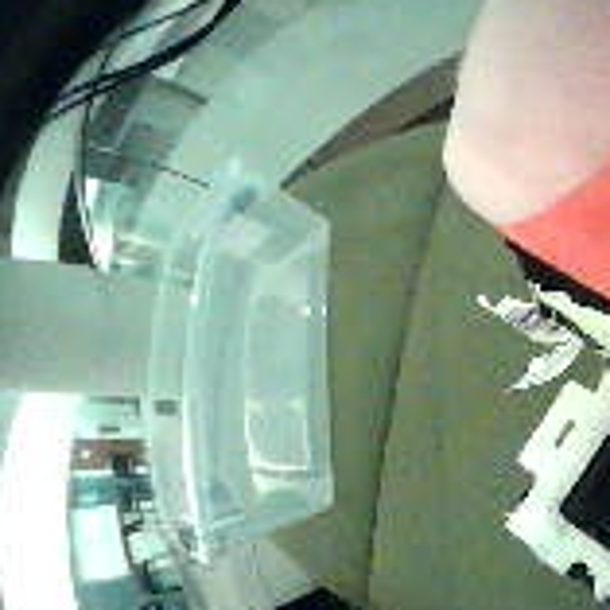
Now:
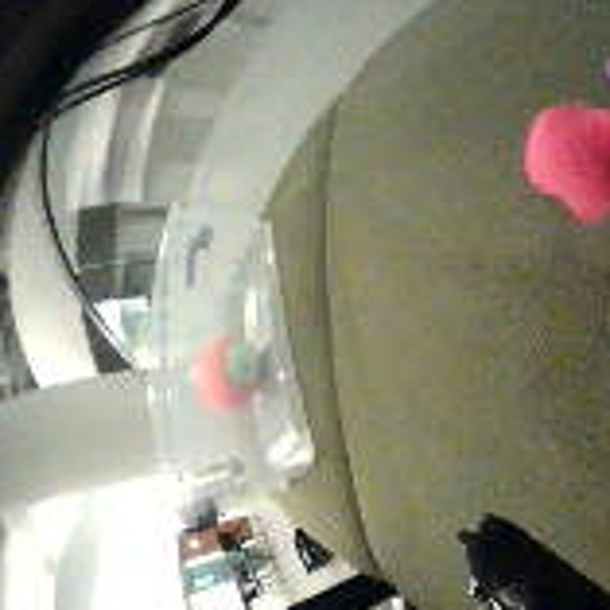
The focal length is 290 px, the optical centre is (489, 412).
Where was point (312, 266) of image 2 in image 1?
[385, 327]
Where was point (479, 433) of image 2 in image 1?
[537, 570]
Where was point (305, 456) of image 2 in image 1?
[323, 499]
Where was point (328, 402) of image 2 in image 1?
[368, 468]
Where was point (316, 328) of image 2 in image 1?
[374, 396]
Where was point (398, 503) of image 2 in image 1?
[434, 579]
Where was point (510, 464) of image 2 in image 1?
[552, 592]
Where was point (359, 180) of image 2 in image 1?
[481, 293]
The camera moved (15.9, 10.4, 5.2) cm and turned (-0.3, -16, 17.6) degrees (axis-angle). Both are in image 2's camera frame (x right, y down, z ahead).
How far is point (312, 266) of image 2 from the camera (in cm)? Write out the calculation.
Same point in image 1: (385, 327)
Lens distortion: too large to triangulate
Estimated depth ≈ 29.5 cm
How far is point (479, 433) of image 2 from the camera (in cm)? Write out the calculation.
Same point in image 1: (537, 570)
Lens distortion: too large to triangulate
Estimated depth ≈ 17.2 cm
